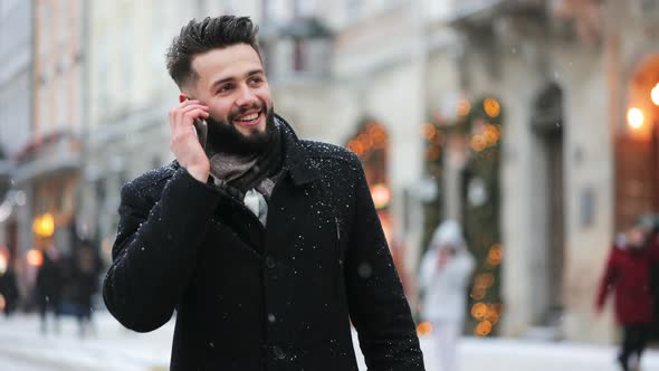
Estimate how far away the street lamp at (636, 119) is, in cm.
1937.5
